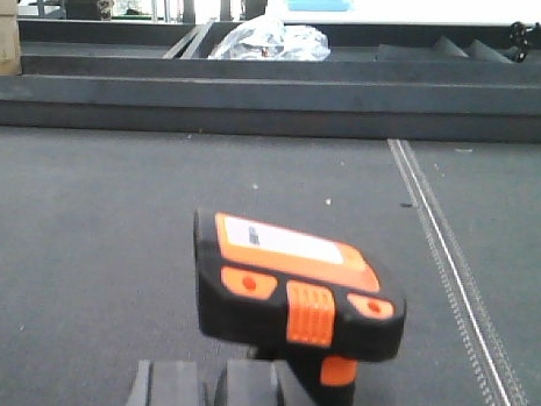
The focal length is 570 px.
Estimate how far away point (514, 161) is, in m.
0.763
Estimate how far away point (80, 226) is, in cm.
63.7
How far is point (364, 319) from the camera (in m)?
0.243
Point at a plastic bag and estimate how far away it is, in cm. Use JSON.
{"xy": [262, 38], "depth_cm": 152.6}
